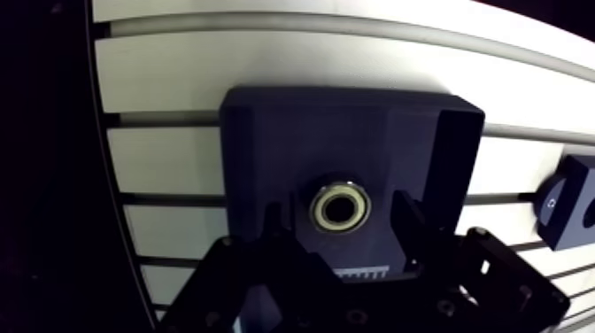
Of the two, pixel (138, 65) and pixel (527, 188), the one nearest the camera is pixel (138, 65).
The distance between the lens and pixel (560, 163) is 19.5 centimeters.
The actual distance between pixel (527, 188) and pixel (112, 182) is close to 28.1 centimeters.
